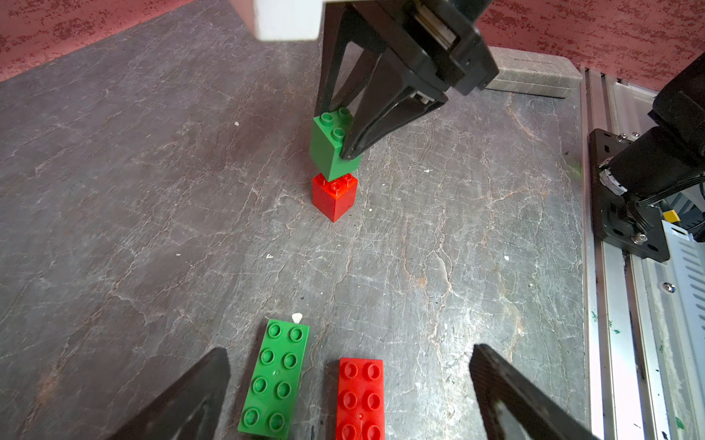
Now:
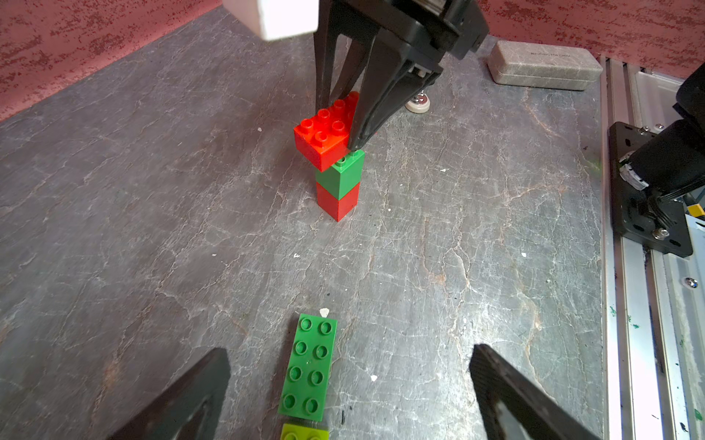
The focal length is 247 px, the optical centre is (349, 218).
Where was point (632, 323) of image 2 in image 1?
[613, 329]
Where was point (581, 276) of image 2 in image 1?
[563, 280]
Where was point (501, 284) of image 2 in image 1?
[483, 288]
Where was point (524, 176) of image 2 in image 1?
[507, 179]
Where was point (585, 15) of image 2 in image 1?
[566, 26]
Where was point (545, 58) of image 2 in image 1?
[528, 64]
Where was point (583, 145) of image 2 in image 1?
[564, 150]
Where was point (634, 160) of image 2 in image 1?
[613, 166]
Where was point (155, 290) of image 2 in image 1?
[108, 292]
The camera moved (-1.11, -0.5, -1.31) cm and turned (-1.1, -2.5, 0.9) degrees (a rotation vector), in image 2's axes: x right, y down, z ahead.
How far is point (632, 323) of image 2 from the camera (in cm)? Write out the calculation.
In image 1: (613, 329)
Lens distortion: small
Corrected for the turn = (613, 329) rotated by (1.1, 2.5, -0.9) degrees = (637, 324)
Shift in x = 637 - 632 = 5 px, too small to triangulate
Depth by eye ≈ 23.3 cm
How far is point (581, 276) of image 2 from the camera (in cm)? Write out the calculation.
In image 1: (563, 280)
Lens distortion: small
Corrected for the turn = (563, 280) rotated by (1.1, 2.5, -0.9) degrees = (583, 274)
Shift in x = 583 - 581 = 2 px, too small to triangulate
Depth by eye ≈ 25.5 cm
